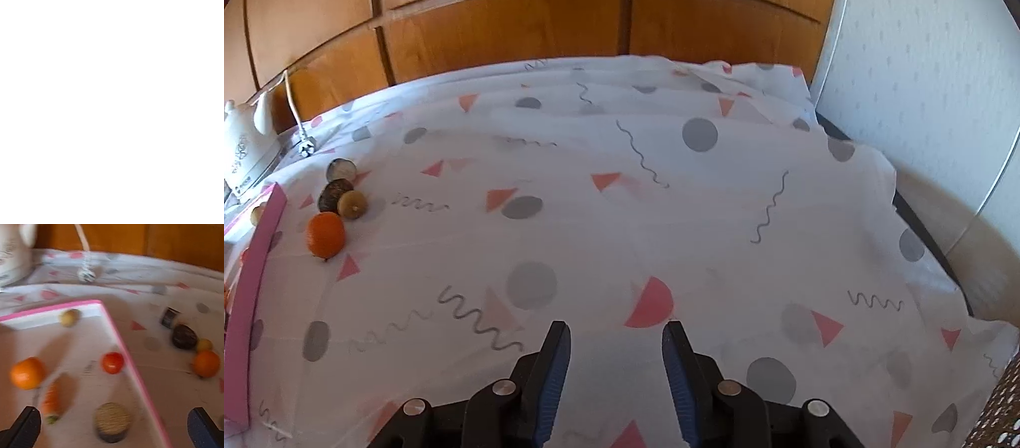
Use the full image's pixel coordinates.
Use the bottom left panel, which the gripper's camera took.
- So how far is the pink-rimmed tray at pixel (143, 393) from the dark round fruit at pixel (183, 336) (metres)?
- 0.137 m
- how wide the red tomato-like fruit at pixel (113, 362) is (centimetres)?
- 3.0 cm
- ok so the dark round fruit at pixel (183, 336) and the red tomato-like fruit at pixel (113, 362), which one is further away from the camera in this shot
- The dark round fruit
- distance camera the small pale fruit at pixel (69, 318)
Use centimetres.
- 31.9 cm
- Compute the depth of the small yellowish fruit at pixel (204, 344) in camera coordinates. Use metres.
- 0.304 m
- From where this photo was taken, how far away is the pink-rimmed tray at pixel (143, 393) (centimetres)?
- 22.1 cm
